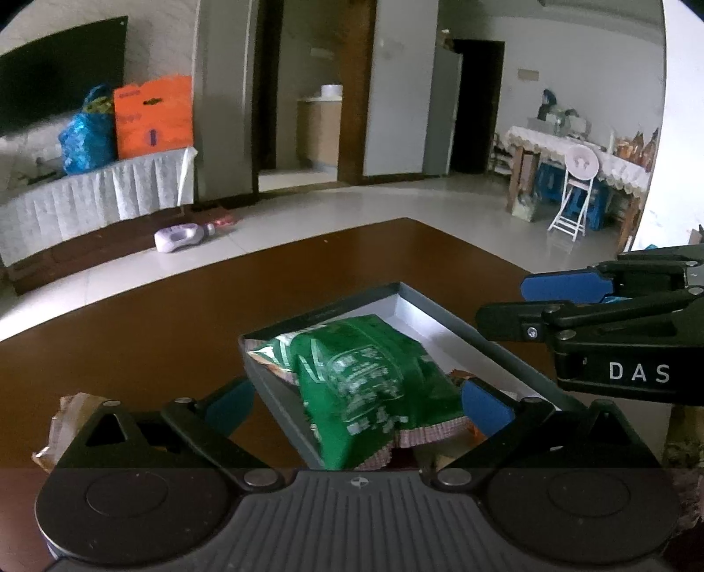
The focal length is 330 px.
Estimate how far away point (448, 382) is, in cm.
18.0
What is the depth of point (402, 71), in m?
2.401
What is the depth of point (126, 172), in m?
1.180
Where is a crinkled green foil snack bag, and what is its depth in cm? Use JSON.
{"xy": [375, 392], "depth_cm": 15.3}
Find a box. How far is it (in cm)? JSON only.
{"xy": [152, 112], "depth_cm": 112.6}
